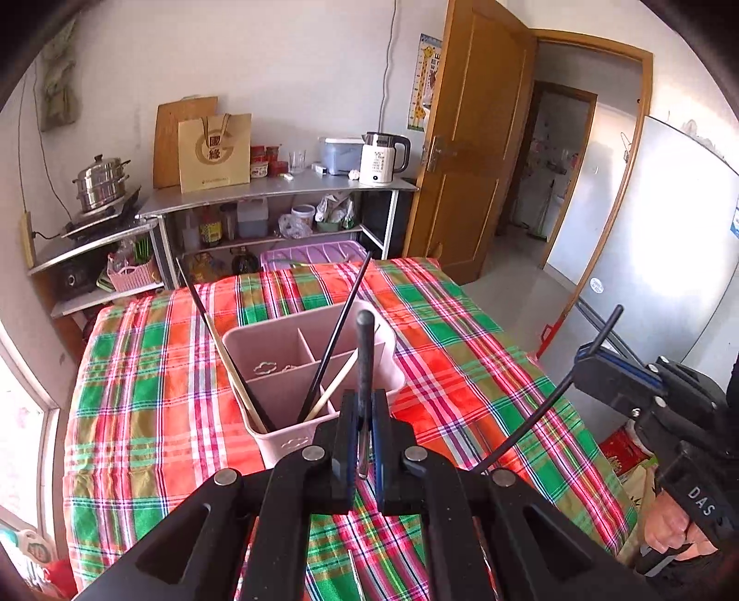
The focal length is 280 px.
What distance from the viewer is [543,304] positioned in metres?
2.022

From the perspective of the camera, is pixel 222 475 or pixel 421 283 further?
pixel 421 283

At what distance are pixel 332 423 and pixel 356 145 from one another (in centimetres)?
137.9

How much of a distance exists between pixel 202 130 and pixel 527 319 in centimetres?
221.1

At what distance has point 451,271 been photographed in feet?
5.964

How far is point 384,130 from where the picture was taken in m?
1.369

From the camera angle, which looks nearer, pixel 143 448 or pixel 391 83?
pixel 143 448

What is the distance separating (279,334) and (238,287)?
29.2cm

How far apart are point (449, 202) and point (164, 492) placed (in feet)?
5.223

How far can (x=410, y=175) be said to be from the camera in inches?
52.40

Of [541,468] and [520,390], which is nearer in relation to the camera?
[541,468]

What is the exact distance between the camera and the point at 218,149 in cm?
88.2

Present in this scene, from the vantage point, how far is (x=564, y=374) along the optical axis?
942mm

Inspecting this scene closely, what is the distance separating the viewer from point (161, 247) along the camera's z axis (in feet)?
2.858

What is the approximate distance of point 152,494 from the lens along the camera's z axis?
0.680ft

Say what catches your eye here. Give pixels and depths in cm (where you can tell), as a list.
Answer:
- plaid cloth (462,370): 42.1 cm
- wooden door (476,162): 129.2 cm
- pink divided utensil holder (282,352): 27.9 cm
- black chopstick (365,352)

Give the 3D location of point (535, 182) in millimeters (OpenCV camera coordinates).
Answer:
(2175, -1814, 2855)

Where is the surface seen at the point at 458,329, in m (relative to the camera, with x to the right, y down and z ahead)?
(0.168, 0.010, 0.497)
